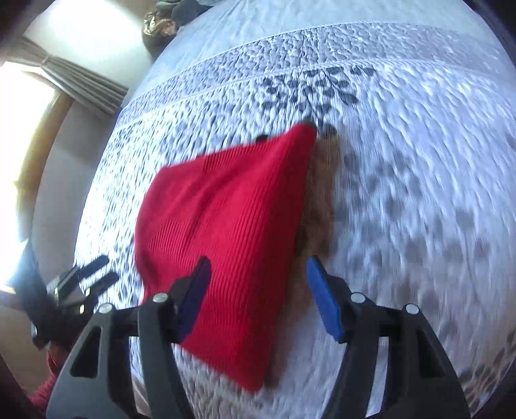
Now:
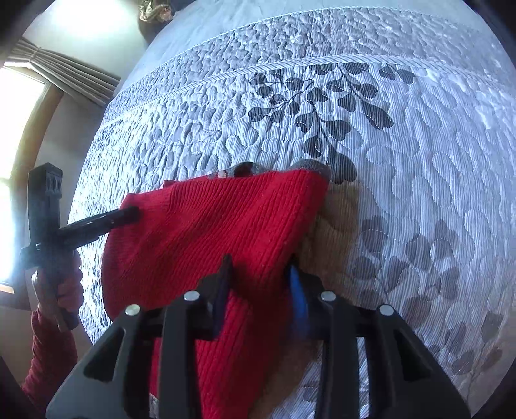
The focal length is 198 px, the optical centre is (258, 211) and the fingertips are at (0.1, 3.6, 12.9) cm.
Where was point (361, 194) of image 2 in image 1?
[341, 143]
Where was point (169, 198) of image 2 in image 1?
[203, 165]
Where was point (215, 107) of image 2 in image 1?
[234, 103]
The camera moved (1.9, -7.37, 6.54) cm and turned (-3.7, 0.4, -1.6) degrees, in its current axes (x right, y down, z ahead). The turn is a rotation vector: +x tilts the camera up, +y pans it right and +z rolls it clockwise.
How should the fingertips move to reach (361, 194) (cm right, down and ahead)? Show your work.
In image 1: (341, 143)
Lens distortion: too large to triangulate
Estimated depth ≈ 12.5 cm
Right of the camera ≈ 7.2 cm
Down from the camera ≈ -1.2 cm
From the fingertips = (right, down, depth) − fingertips = (7.2, -1.2, 12.5) − (0.1, 3.6, 12.9) = (7.1, -4.8, -0.4) cm
Is that point where the fingertips would close? no
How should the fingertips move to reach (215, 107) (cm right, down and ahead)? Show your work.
In image 1: (234, 103)
Lens distortion: too large to triangulate
Estimated depth ≈ 23.2 cm
Right of the camera ≈ -5.7 cm
Down from the camera ≈ -13.8 cm
From the fingertips = (right, down, depth) − fingertips = (-5.7, -13.8, 23.2) − (0.1, 3.6, 12.9) = (-5.8, -17.4, 10.3) cm
Is that point where the fingertips would close? no
